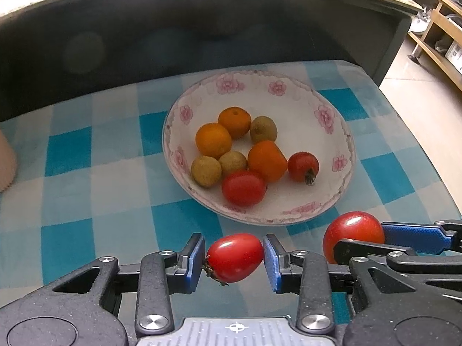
- I'm about to grab the small oval red tomato at pixel (234, 256). How wide is it (inches)? Leave out the unit.
= 1.3
- Could you tell me how far apart the small oval red tomato at pixel (234, 256) and the blue-and-white checked cloth at pixel (94, 188) really are (inches)? Leave out the unit.
= 6.7
- Out of the small oval red tomato at pixel (234, 256) and the white flowered plate, which one is the farther away?
= white flowered plate
